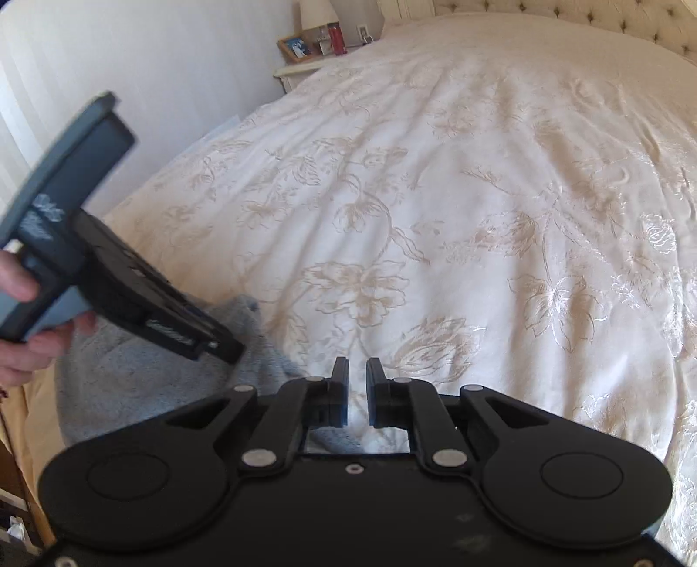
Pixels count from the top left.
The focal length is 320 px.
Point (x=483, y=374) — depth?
About 20.5 centimetres.

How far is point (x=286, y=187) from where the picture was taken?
It's 40.8 centimetres away.

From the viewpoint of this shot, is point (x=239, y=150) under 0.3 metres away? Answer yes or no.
No.

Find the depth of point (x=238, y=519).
The camera is 4.1 centimetres from point (x=238, y=519).

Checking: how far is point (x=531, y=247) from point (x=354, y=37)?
Straight line: 164.9 centimetres.

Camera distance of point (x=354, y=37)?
I'd estimate 128.3 centimetres.

